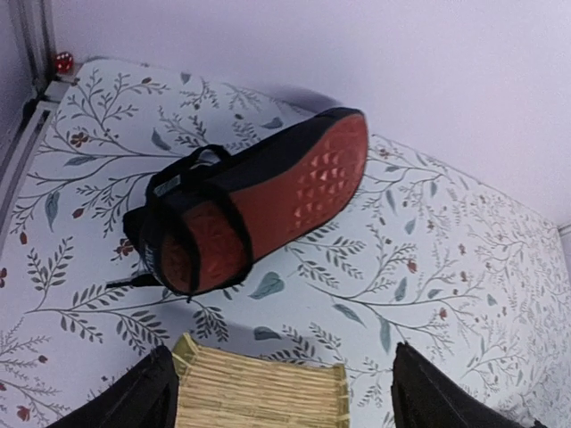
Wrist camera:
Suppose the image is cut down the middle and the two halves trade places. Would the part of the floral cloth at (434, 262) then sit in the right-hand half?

no

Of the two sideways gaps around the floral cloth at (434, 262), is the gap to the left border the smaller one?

no

